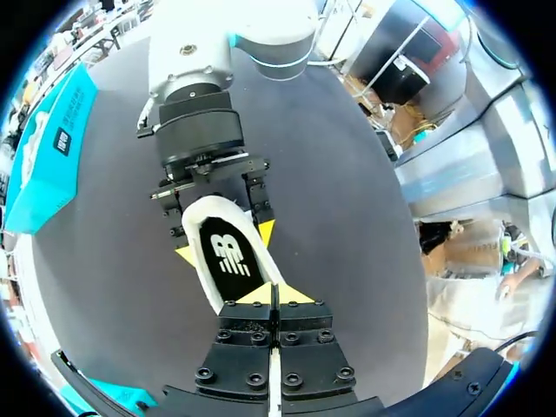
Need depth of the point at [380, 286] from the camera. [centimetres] 27 cm.
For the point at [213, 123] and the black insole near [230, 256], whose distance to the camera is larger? The black insole near [230, 256].
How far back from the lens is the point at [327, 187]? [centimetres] 29 cm.
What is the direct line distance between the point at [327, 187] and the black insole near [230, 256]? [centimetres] 18 cm.
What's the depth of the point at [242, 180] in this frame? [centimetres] 26 cm.
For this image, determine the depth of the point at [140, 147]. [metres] 0.24 m.
